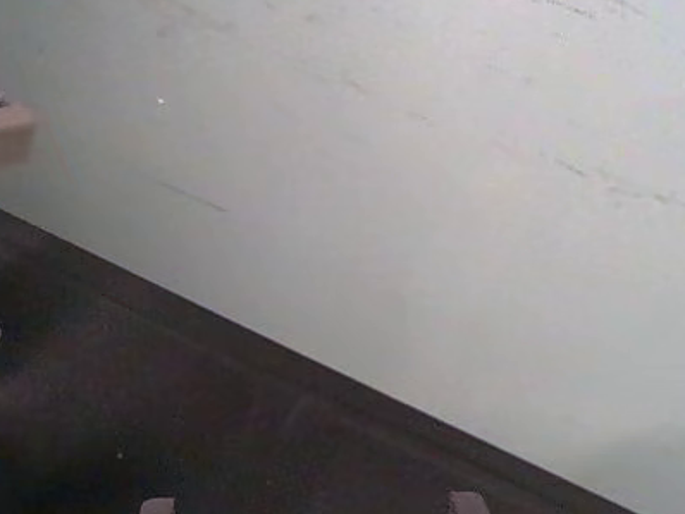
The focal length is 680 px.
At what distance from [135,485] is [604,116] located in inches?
21.08

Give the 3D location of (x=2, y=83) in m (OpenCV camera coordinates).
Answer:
(-0.399, -0.205, 0.757)

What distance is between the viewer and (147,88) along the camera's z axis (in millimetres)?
724

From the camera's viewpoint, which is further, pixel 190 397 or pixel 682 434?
pixel 682 434

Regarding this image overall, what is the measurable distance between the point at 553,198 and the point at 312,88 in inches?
10.21

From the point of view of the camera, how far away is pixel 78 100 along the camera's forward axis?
0.745 metres

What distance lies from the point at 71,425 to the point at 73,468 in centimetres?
2.7

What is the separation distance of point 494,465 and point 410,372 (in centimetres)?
35.0

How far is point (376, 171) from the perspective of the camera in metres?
0.704

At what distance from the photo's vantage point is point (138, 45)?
71.0 cm

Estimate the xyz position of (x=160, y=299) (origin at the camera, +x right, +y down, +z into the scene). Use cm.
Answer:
(-12.2, 2.9, 44.3)

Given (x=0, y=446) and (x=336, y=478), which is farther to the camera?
(x=336, y=478)

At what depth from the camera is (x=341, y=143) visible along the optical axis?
0.702m

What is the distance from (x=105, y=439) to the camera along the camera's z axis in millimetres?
314

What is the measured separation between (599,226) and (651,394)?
18.9 centimetres

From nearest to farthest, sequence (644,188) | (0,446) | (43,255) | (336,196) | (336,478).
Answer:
(0,446) → (336,478) → (43,255) → (644,188) → (336,196)

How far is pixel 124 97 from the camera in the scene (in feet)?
2.402

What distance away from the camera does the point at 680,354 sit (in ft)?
2.315

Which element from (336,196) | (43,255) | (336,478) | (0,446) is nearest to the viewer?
(0,446)

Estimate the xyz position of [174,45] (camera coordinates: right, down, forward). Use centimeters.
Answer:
(-17.8, -22.4, 70.4)

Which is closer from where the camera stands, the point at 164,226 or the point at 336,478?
the point at 336,478

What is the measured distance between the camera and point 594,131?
653 millimetres

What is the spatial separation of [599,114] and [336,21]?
260 millimetres
